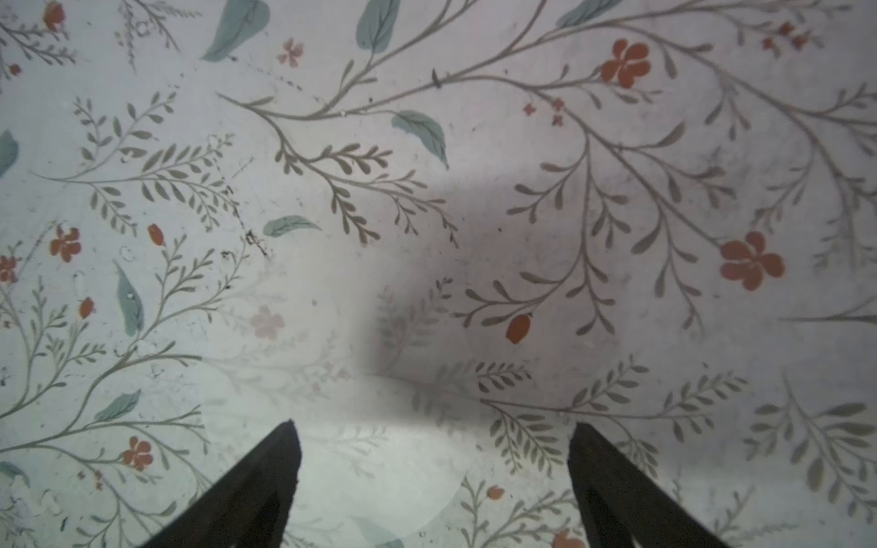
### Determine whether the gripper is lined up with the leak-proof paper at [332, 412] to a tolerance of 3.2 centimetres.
no

